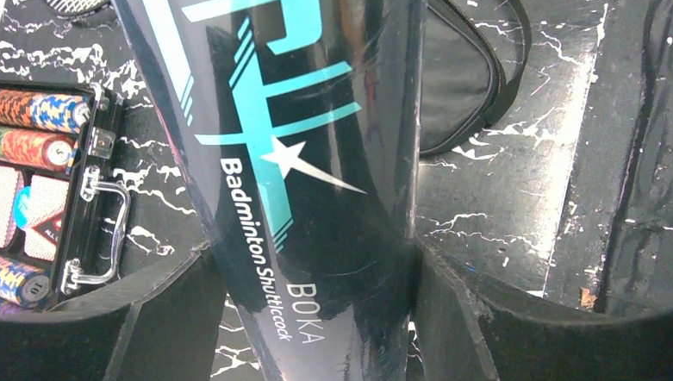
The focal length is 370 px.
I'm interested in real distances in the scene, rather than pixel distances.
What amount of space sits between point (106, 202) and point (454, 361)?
0.41m

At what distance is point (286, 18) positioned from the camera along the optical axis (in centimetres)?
6.3

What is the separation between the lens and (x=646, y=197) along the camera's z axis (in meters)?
0.25

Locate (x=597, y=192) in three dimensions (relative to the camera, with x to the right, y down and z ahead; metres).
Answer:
(0.180, 0.001, 0.263)

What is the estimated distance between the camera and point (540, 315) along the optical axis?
6.9 cm

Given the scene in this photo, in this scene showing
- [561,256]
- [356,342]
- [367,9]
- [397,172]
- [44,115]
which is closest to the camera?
[367,9]

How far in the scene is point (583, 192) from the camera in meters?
0.27

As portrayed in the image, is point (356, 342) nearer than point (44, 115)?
Yes

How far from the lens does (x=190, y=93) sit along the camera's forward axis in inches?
2.79

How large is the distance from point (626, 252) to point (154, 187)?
403mm

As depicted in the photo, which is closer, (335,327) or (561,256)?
(335,327)

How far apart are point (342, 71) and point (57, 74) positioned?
0.52 metres

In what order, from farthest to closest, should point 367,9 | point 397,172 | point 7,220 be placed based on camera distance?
point 7,220
point 397,172
point 367,9

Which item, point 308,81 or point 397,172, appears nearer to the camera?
point 308,81

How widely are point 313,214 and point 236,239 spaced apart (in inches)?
0.84

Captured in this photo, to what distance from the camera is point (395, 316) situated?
0.12m

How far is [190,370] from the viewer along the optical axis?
0.337 ft

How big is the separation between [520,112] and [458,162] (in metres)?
0.06

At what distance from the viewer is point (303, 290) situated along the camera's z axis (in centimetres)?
9.7

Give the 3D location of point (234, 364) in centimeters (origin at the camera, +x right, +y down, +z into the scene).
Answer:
(-9.1, 15.5, 32.8)

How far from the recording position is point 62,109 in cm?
36.9

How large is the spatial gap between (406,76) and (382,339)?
0.267 feet

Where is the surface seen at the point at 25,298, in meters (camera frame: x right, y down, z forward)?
(-0.321, 0.112, 0.369)
